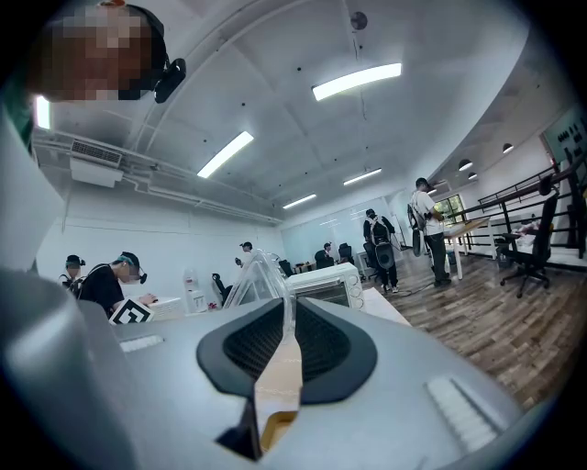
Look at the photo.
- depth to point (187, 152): 7.6 ft
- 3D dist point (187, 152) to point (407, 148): 18.9 ft
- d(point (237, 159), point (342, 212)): 12.5 ft
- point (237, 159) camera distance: 10.1 ft
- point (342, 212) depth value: 15.8 ft
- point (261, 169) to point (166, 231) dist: 9.5 ft
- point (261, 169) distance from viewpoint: 12.3 ft
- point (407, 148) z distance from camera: 10.0 ft
